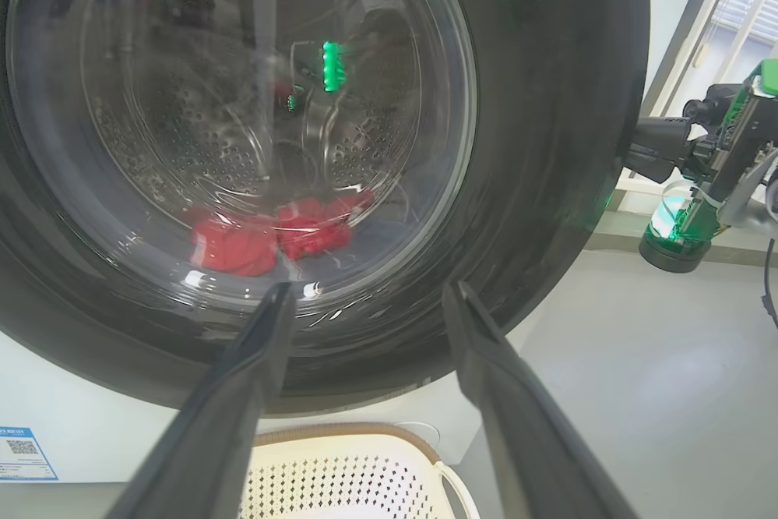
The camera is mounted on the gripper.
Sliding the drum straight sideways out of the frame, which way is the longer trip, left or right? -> Right.
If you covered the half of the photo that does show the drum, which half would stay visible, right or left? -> Right.
